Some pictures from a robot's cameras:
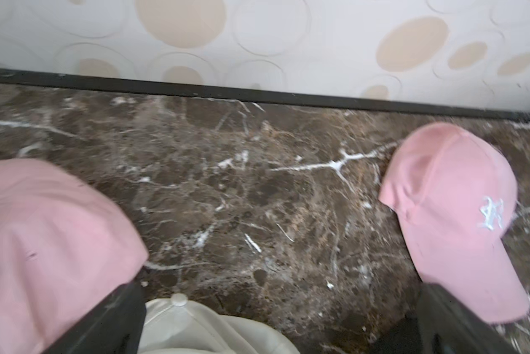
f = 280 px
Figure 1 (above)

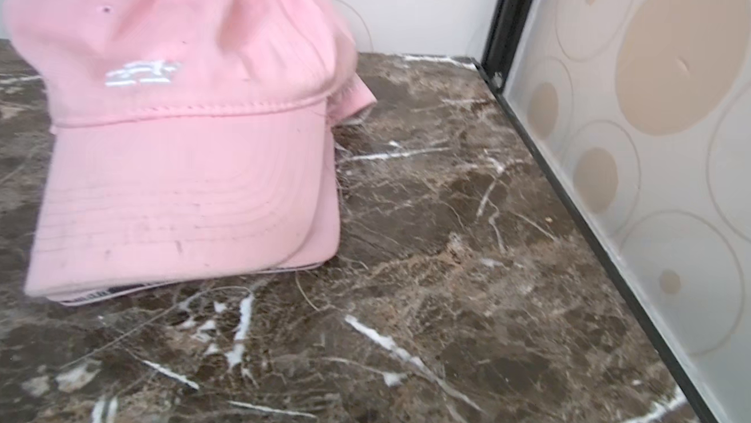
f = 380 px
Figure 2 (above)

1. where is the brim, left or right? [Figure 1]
Right.
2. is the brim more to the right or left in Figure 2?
Left.
